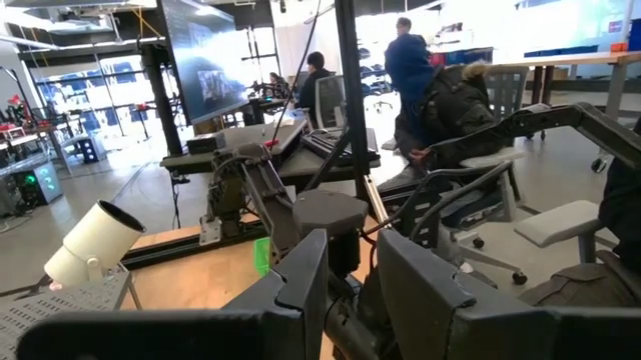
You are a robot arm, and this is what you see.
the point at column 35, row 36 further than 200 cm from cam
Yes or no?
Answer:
yes
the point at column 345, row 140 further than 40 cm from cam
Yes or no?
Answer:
yes
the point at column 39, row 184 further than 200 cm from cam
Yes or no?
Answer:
yes
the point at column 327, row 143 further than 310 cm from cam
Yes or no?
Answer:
no
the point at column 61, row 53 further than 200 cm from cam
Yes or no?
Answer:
yes
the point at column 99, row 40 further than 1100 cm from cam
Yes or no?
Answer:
no
